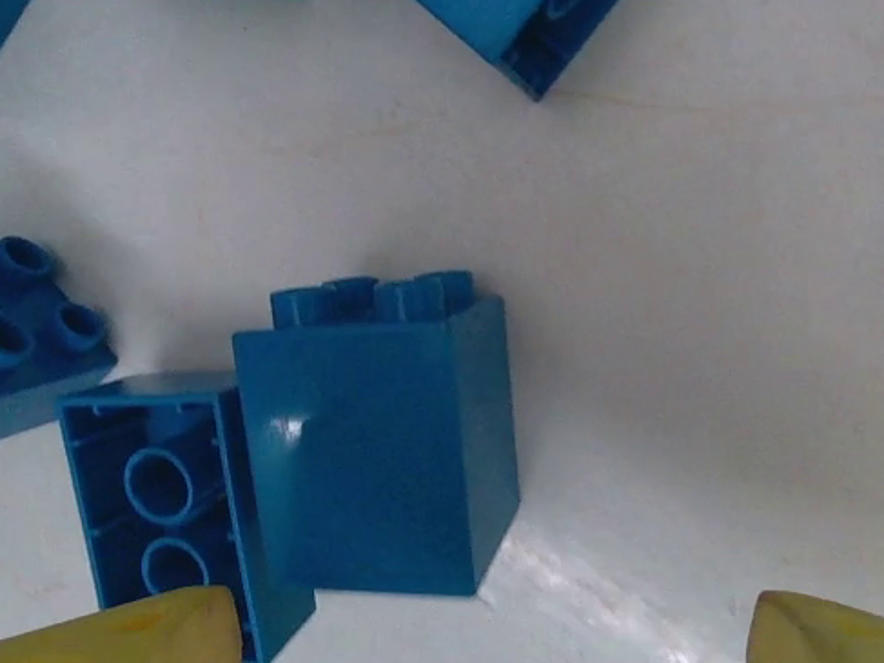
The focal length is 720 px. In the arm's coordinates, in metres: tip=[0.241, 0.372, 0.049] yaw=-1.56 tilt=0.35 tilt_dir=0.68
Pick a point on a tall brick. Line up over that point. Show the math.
Tall brick: pixel (374, 449)
Where the gripper would land: (536, 524)
Gap right in the image ≈ -0.017 m
Gap up in the image ≈ 0.022 m
Image right, in the arm's axes = (cos(yaw), sin(yaw)) = (cos(-1.56), sin(-1.56)) = (0.011, -1.000)
Image up, in the arm's axes = (-sin(yaw), cos(yaw)) = (1.000, 0.011)
Move = gap right · image right + gap up · image up = -0.017 · (0.011, -1.000) + 0.022 · (1.000, 0.011) = (0.022, 0.017) m
Target = tip + move = (0.241, 0.372) + (0.022, 0.017) = (0.263, 0.389) m
Length of the move = √(0.022² + 0.017²) = 0.028 m
Lined up to begin with (within 0.02 m)? 0.028 ≥ 0.02, so no
